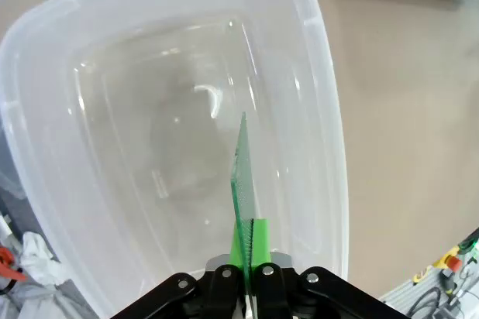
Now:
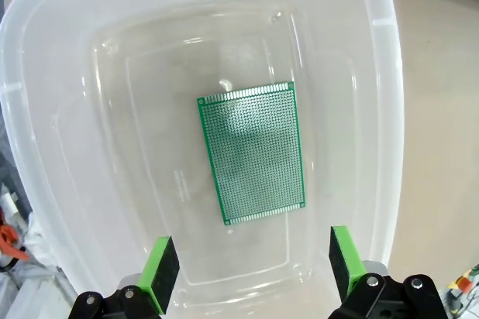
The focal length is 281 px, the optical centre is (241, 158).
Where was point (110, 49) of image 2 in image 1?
[89, 68]
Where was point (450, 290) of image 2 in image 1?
[442, 271]
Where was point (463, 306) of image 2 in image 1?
[457, 285]
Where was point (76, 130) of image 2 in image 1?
[64, 143]
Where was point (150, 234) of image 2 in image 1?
[137, 232]
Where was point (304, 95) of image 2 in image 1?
[262, 94]
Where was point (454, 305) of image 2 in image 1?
[447, 285]
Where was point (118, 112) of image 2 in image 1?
[99, 124]
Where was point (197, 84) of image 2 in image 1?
[166, 93]
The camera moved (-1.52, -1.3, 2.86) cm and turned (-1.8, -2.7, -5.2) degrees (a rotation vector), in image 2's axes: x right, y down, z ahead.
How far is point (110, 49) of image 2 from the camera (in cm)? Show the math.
In image 1: (89, 68)
Lens distortion: too large to triangulate
Estimated depth ≈ 19.5 cm
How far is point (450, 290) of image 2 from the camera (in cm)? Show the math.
In image 1: (442, 271)
Lens distortion: too large to triangulate
Estimated depth ≈ 62.1 cm
